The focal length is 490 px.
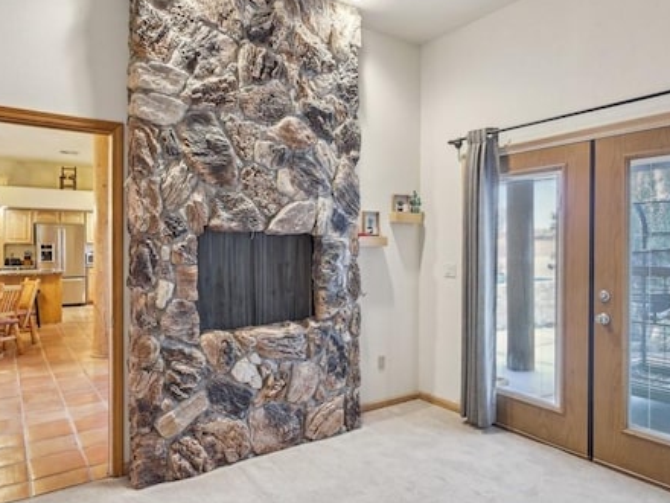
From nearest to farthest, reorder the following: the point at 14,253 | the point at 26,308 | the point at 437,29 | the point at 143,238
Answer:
the point at 143,238 < the point at 437,29 < the point at 26,308 < the point at 14,253

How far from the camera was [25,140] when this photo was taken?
754 centimetres

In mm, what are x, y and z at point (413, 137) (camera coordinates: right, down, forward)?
(698, -1021, 4449)

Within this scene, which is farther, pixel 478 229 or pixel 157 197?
pixel 478 229

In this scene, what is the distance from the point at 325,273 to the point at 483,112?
1.83m

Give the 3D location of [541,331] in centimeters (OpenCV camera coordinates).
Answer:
(151, 59, 369)

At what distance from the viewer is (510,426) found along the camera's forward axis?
12.5 feet

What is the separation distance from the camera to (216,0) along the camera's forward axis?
10.1 ft

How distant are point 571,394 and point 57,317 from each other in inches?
310

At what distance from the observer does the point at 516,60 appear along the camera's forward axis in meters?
3.75

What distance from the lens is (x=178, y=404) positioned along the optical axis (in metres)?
2.94

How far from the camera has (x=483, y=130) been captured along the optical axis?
12.5ft

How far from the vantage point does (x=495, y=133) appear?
3.78m

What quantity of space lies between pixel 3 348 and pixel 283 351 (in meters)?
4.88

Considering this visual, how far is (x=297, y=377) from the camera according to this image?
3.46m

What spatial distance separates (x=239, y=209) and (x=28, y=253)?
8.55m

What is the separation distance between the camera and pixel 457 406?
420 centimetres

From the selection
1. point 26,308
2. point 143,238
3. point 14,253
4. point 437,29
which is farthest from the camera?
point 14,253

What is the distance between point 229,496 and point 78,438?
153 centimetres

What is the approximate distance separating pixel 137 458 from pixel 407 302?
254 cm

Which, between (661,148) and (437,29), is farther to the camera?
(437,29)

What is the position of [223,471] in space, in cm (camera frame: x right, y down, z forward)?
(-70, 137, 304)

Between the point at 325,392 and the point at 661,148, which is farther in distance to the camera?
the point at 325,392
